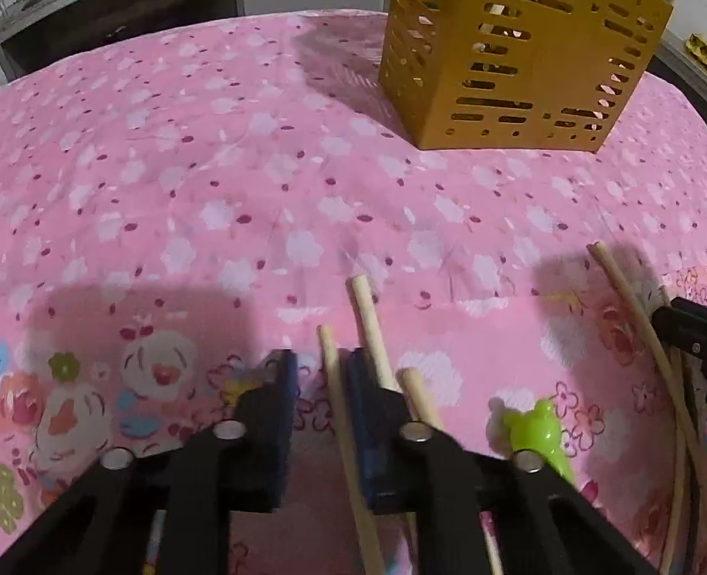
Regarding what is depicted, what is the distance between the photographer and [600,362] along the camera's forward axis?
0.451 ft

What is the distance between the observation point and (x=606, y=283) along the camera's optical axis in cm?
15.6

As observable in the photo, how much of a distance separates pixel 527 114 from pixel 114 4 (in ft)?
2.967

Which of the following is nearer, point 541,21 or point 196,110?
point 541,21

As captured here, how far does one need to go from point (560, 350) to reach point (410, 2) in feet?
0.591

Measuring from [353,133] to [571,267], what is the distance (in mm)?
130

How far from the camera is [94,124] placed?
0.174 m

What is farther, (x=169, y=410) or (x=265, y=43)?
(x=265, y=43)

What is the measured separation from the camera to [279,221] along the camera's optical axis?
0.152 meters

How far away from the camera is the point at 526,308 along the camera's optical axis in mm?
146

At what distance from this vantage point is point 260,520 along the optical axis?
100 millimetres

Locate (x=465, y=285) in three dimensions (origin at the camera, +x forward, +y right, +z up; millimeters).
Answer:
(148, 46, 1)

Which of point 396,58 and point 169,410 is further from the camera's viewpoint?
point 396,58

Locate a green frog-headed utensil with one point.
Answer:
(538, 435)

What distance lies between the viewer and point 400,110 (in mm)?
193

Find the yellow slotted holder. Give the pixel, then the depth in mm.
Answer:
(520, 40), 129 mm

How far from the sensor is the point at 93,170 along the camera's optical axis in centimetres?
15.6

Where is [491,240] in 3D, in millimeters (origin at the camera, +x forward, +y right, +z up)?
(160, 63, 21)

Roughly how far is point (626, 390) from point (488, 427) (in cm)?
7.8

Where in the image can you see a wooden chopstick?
(343, 429)
